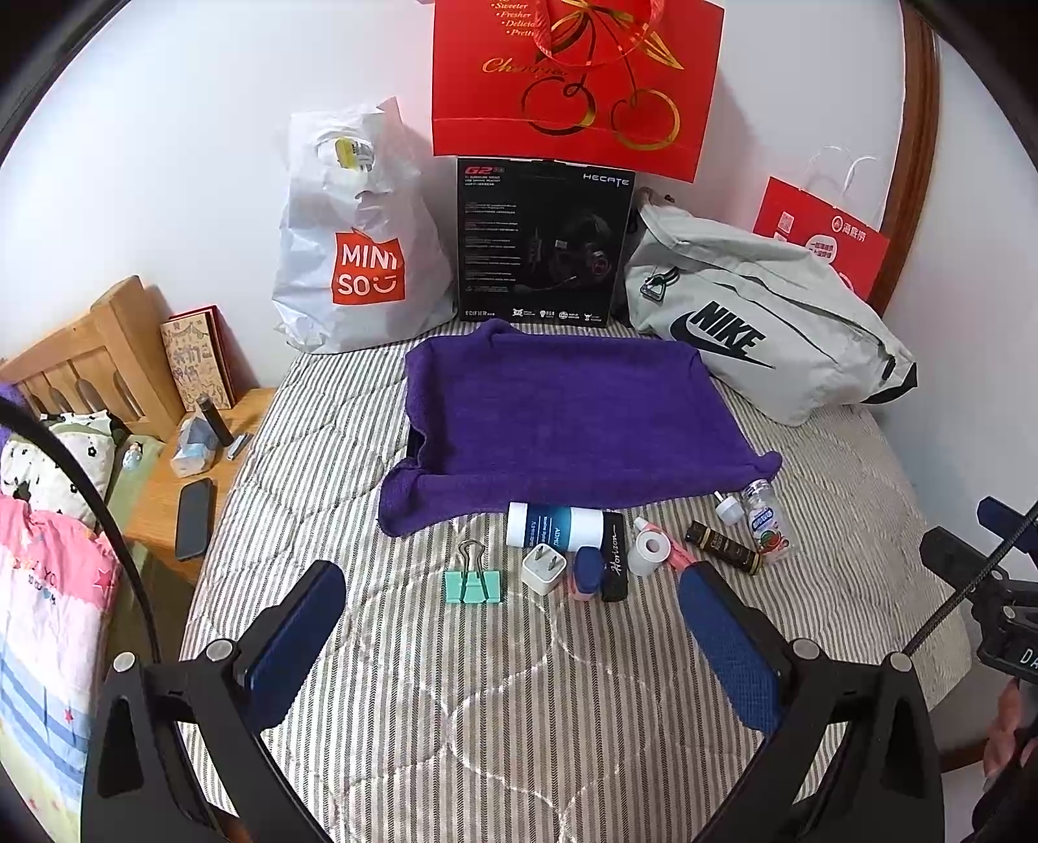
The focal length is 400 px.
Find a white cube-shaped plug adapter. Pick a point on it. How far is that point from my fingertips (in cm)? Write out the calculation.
Where the fingertips would meet: pixel (512, 554), depth ≈ 13.1 cm
White cube-shaped plug adapter: pixel (543, 569), depth ≈ 28.3 cm
Forward = object depth - fingertip depth = 28.3 - 13.1 = 15.2 cm
Right of the fingertips ≈ 2.3 cm
Down from the fingertips ≈ 5.3 cm
Distance = √(forward² + right² + down²) = √(15.2² + 2.3² + 5.3²) = 16.3 cm
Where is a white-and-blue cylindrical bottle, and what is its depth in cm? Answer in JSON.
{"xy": [555, 527], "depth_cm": 30.1}
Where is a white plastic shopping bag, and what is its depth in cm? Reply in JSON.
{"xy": [354, 240], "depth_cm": 36.6}
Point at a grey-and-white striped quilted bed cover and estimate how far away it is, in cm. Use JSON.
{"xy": [519, 714], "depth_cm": 23.4}
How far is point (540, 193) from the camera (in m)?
0.397
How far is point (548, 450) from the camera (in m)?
0.387
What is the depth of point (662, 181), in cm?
44.7
